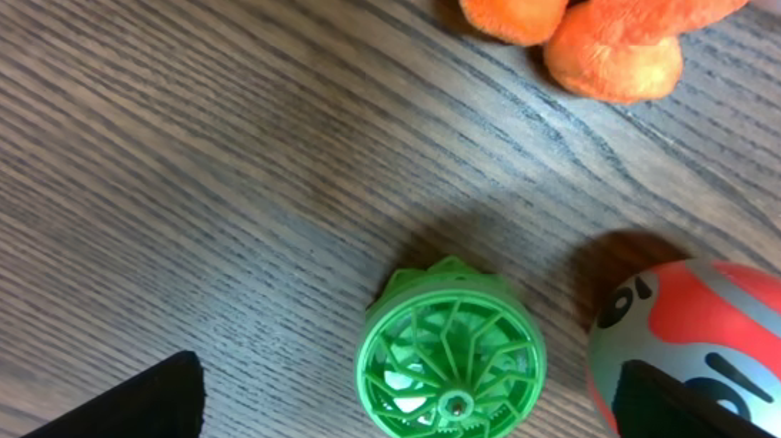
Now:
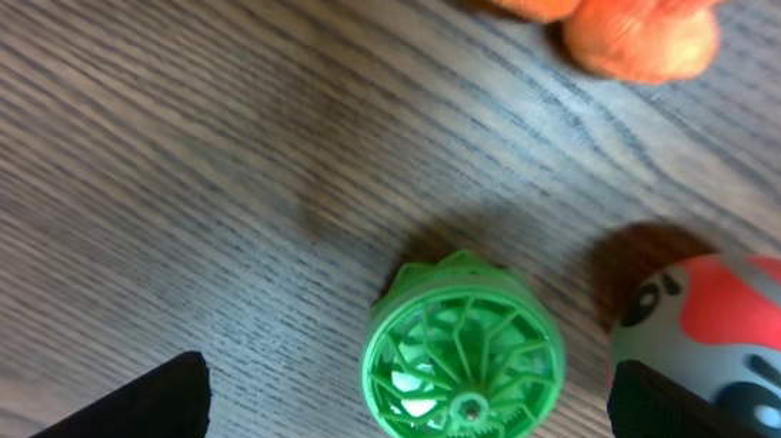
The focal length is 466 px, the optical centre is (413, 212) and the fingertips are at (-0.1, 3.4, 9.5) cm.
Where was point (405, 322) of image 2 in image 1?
[396, 324]
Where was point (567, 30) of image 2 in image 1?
[546, 53]
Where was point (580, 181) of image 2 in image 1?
[561, 192]
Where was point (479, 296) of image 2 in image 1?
[465, 300]
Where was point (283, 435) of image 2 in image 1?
[282, 433]
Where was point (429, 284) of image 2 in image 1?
[418, 289]
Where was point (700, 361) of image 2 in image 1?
[667, 359]
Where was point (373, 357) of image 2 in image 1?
[367, 357]
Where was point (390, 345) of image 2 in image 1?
[383, 346]
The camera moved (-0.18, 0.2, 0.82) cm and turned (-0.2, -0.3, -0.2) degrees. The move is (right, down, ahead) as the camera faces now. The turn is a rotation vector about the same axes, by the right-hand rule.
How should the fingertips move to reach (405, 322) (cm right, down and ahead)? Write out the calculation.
In image 1: (396, 324)
Lens distortion: small
With the camera's turn undone = (396, 324) rotated by (0.2, 0.3, 0.2) degrees = (398, 322)
Disparity in x = 398 - 405 = -7 px, too small to triangulate
Estimated depth: about 11.1 cm
Right of the camera = (x - centre x) * depth / focal length = (405 - 413) * 11.1 / 466 = -0.2 cm
Down from the camera = (y - centre y) * depth / focal length = (322 - 212) * 11.1 / 466 = 2.6 cm
Offset = (right, down, depth) - fingertips = (-0.2, 2.6, 11.1) - (-0.1, 3.4, 9.5) = (-0.1, -0.8, 1.6) cm
Would the fingertips close on that exact spot? no
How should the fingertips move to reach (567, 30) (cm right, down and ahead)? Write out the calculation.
In image 1: (546, 53)
Lens distortion: small
With the camera's turn undone = (546, 53) rotated by (0.2, 0.3, 0.2) degrees = (549, 51)
Disparity in y = 51 - 30 = 21 px
Pixels from centre = 51 - 212 = -161 px
Depth = (focal length * move down - pixels from centre * move ahead) / disparity = (466 * 0.2 - (-161) * 0.82) / 21 = (93.2 - (-132.02)) / 21 = 225.22 / 21 = 10.7 cm
Right of the camera = (x - centre x) * depth / focal length = (567 - 413) * 10.7 / 466 = 3.5 cm
Down from the camera = (y - centre y) * depth / focal length = (30 - 212) * 10.7 / 466 = -4.2 cm
Offset = (right, down, depth) - fingertips = (3.5, -4.2, 10.7) - (-0.1, 3.4, 9.5) = (3.6, -7.6, 1.2) cm
Would the fingertips close on that exact spot? no
